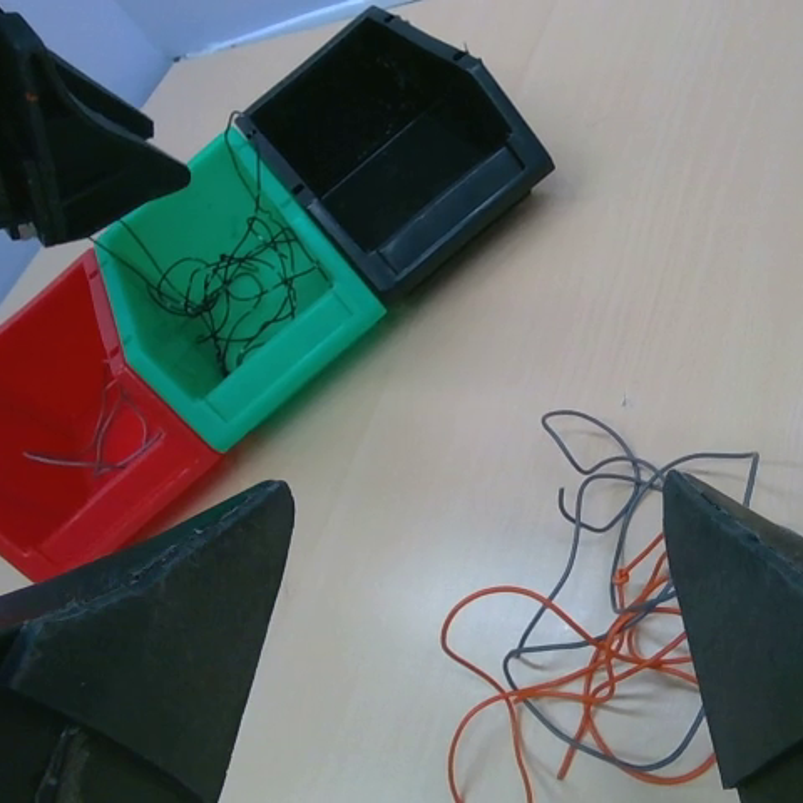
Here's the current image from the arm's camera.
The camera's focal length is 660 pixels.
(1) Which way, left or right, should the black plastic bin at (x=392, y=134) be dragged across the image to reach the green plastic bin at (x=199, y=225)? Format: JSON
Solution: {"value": "left"}
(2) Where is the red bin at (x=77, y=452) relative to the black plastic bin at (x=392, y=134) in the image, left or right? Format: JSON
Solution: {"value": "left"}
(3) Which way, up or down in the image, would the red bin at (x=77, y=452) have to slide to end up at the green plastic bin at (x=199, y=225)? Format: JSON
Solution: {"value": "up"}
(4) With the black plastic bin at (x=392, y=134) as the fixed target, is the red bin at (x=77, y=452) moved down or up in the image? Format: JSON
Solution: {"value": "up"}
